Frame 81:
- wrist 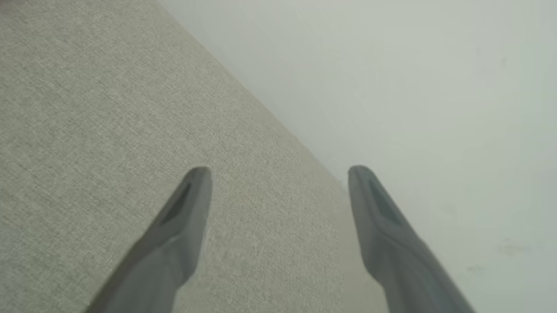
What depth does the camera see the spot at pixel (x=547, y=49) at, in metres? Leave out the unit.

0.536

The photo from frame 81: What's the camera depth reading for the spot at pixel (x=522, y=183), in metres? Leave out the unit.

0.680

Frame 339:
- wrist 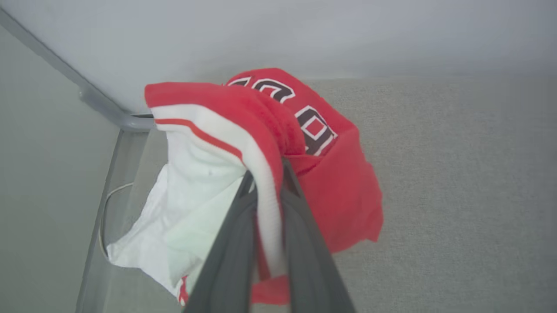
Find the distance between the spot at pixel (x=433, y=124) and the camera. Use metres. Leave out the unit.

0.282

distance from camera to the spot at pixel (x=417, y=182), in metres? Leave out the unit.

0.248

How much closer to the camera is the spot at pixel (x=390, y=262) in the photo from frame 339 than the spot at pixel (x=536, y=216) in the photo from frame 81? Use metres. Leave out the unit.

0.501

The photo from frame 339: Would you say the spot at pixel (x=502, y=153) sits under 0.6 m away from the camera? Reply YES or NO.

YES

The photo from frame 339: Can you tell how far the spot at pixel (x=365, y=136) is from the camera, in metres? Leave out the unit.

0.279

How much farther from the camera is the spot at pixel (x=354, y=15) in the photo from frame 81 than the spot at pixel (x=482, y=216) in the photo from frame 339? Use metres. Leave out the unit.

0.330

